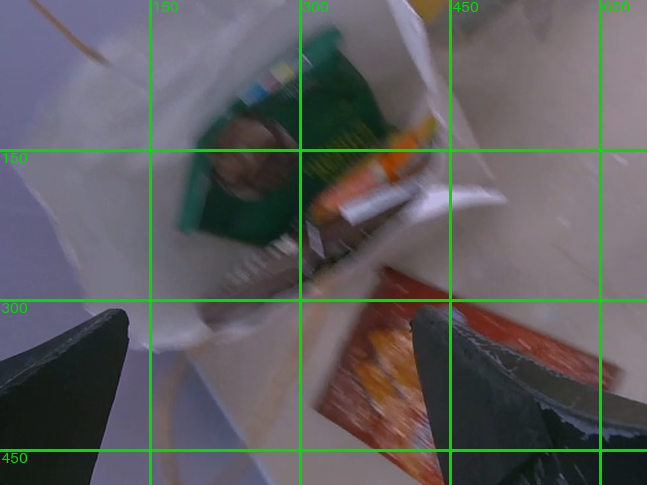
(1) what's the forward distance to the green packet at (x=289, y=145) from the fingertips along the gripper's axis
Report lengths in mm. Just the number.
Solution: 274
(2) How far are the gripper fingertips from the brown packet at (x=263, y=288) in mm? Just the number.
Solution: 146
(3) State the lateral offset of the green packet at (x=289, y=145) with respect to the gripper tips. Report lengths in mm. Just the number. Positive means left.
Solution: -5
